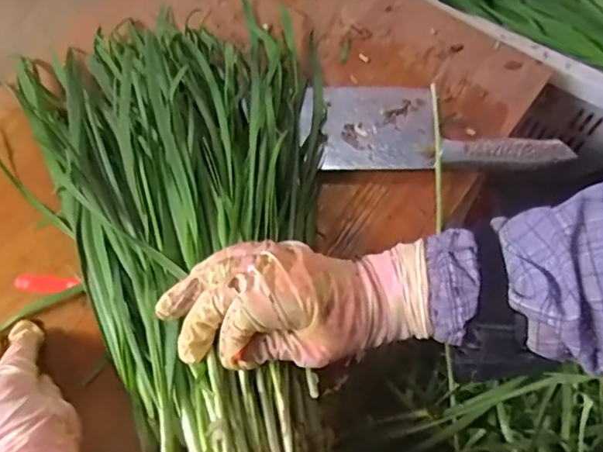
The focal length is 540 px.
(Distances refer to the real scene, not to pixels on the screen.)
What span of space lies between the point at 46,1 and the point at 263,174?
0.84 metres

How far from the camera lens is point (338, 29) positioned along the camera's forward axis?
55.9 centimetres

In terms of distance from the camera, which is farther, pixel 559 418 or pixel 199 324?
pixel 559 418

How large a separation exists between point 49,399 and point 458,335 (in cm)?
26.9

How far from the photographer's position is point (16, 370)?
353mm

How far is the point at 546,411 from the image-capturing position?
44.9cm

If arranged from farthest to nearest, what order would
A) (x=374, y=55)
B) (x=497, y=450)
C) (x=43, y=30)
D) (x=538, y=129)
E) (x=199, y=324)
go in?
(x=43, y=30) > (x=538, y=129) > (x=374, y=55) > (x=497, y=450) > (x=199, y=324)

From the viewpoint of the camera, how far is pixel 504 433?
0.45 meters

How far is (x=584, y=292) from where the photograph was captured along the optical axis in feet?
1.02

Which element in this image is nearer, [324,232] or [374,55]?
[324,232]

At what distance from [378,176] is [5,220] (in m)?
0.32

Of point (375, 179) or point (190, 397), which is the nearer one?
point (190, 397)

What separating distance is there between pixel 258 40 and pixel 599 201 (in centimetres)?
35.2

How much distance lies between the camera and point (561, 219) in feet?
1.07

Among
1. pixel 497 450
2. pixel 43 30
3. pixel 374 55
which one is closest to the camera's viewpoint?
pixel 497 450

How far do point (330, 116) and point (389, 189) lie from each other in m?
0.09

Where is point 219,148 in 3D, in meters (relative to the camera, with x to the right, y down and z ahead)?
(-0.065, -0.061, 0.428)

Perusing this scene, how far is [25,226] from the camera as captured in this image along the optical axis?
0.46 metres

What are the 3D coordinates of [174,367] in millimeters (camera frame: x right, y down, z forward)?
(-83, 93, 356)

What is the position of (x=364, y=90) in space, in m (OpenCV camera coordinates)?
(0.059, -0.128, 0.513)

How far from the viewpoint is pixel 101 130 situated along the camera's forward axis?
1.519 ft

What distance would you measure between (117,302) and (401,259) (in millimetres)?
203

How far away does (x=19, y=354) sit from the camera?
0.37 m
